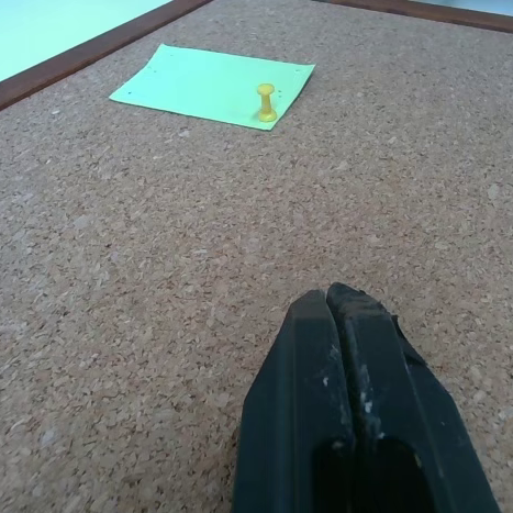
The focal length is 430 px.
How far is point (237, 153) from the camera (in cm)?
15.4
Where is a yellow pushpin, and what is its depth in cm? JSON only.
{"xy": [266, 101], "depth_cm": 16.6}
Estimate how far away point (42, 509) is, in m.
0.079
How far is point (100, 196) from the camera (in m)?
0.139
